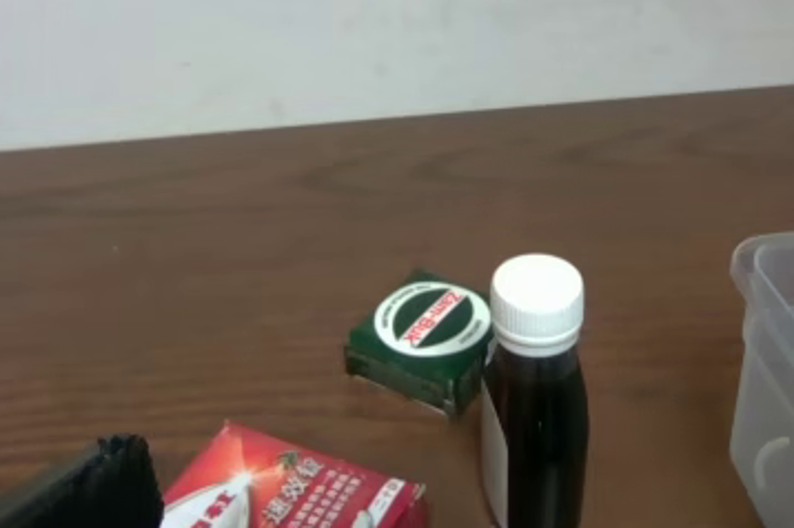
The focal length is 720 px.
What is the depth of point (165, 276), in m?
0.432
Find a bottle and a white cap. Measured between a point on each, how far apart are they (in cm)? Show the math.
Bottle: pixel (531, 391), depth ~ 23.4 cm
White cap: pixel (535, 291), depth ~ 22.5 cm
Gap in the image plane ~ 3.3 cm
Depth gap = 23.4 - 22.5 = 0.9 cm
Distance = sqrt(gap in the image plane**2 + depth gap**2) = sqrt(3.3**2 + 0.9**2) = 3.4 cm
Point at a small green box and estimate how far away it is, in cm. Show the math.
Position in the image: (418, 344)
Edge pixels: (401, 391), (449, 281)
Size in pixels = sqrt((449 - 401)**2 + (391 - 281)**2) = 120 px
Physical size ~ 6.1 cm
Depth = focal length * physical size / size in pixels = 720 * 6.1 / 120 = 36.6 cm
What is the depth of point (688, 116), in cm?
60.9
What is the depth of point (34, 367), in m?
0.366
